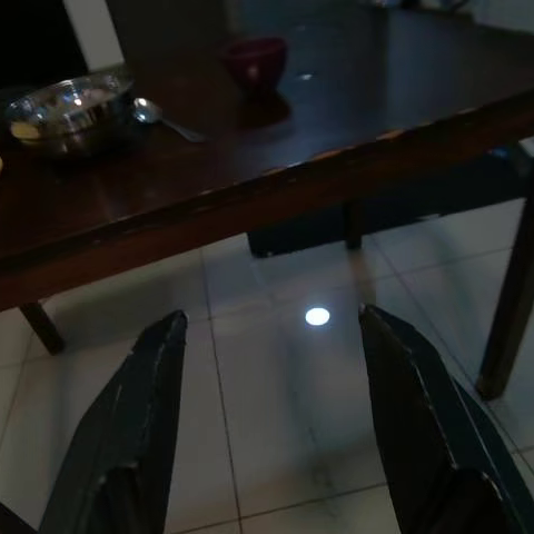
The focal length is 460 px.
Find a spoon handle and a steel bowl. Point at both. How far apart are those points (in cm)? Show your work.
Spoon handle: pixel (187, 134), depth ≈ 56.5 cm
Steel bowl: pixel (76, 117), depth ≈ 51.8 cm
Offset in the image plane ≈ 12.1 cm
Depth offset = 56.5 - 51.8 = 4.7 cm
Distance = √(offset in the image plane² + depth offset²) = √(12.1² + 4.7²) = 13.0 cm
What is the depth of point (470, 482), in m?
0.068
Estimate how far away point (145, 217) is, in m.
0.446
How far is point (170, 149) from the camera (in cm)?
53.9
